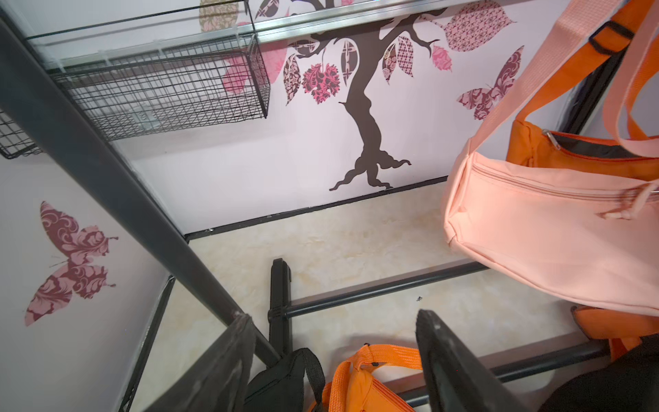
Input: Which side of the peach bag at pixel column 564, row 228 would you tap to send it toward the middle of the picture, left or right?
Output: Right
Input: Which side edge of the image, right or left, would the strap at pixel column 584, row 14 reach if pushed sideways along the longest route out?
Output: Left
